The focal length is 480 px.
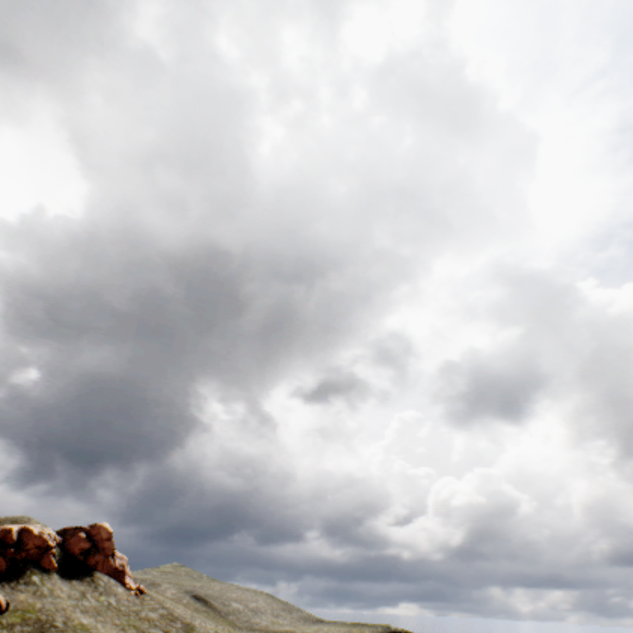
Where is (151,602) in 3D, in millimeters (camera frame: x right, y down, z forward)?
(-23867, 41897, 63398)

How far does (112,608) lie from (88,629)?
8.75 meters

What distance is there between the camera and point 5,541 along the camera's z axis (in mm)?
56330

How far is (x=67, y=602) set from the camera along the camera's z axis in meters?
53.7

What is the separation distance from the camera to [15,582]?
2062 inches

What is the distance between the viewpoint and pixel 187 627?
58.9 metres

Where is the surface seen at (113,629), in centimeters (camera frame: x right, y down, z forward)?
(-2433, 3801, 5205)

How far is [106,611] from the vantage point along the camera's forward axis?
183 feet

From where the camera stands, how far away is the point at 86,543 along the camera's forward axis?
6517cm

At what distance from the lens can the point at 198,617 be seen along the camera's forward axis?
2675 inches

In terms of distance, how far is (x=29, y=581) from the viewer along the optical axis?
2094 inches

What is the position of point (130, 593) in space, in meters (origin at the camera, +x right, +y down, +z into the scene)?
(-26.50, 39.98, 62.53)

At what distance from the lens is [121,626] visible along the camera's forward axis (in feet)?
175
